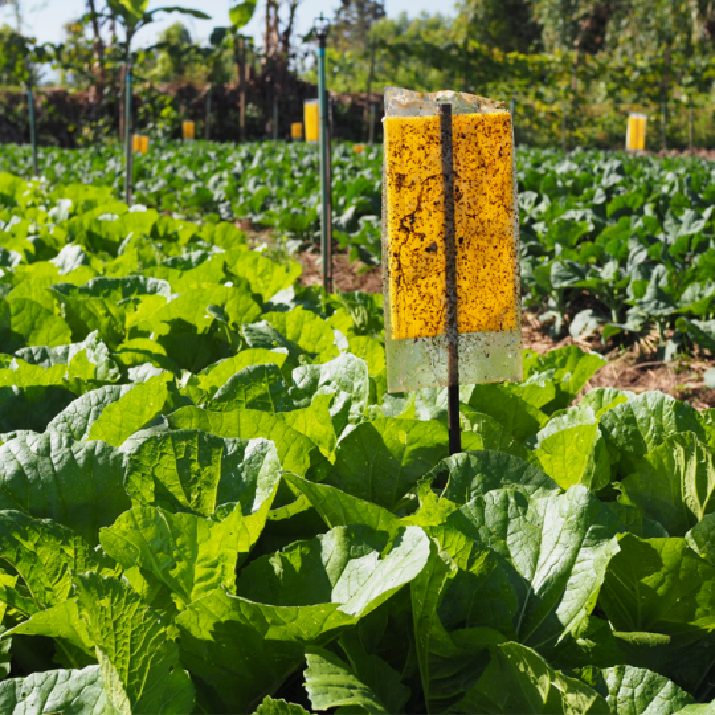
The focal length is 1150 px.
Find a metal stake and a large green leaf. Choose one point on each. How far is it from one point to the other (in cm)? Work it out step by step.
Metal stake: pixel (450, 280), depth ~ 116.7 cm
Large green leaf: pixel (291, 607), depth ~ 95.7 cm
Gap across the image ~ 32.4 cm
Depth gap = 116.7 - 95.7 = 21.0 cm
Straight-line distance = sqrt(gap across the image**2 + depth gap**2) = sqrt(32.4**2 + 21.0**2) = 38.6 cm
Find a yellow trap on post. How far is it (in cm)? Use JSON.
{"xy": [470, 241], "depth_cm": 117.0}
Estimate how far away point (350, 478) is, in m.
1.23
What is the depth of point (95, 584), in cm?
93.0
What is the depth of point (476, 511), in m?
1.07
